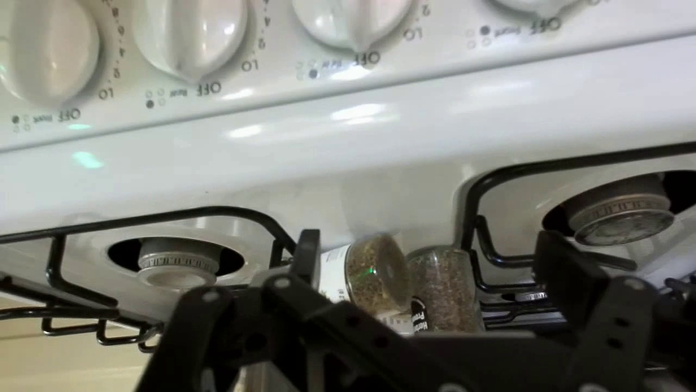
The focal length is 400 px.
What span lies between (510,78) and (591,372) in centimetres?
11.6

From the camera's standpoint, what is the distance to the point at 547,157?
17.0 centimetres

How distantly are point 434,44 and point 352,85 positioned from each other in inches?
1.42

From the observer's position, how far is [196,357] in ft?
0.278

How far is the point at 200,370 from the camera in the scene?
0.081m

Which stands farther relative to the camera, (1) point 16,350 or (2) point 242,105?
(1) point 16,350

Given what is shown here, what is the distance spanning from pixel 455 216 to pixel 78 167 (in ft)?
0.623

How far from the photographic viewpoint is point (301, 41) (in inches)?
6.65

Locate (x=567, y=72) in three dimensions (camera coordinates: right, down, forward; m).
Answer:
(0.083, -0.048, 0.153)

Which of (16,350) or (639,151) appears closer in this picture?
(639,151)

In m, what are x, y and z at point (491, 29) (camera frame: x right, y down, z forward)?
(0.055, -0.065, 0.156)

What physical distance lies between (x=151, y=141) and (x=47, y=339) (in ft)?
4.003

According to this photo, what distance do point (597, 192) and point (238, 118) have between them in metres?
0.210

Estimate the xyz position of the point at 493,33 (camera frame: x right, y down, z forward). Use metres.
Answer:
(0.055, -0.064, 0.156)

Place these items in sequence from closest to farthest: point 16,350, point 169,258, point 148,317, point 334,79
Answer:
point 334,79 < point 169,258 < point 148,317 < point 16,350

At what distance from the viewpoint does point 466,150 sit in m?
0.165

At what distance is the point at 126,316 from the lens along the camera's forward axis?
16.54 inches

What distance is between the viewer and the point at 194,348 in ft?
0.287

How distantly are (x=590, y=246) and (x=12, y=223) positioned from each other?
36.5 cm

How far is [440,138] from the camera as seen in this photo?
0.163 m

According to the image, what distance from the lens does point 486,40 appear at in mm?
157

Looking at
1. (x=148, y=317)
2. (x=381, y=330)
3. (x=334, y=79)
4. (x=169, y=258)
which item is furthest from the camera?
(x=148, y=317)

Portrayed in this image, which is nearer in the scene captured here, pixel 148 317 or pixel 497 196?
pixel 497 196
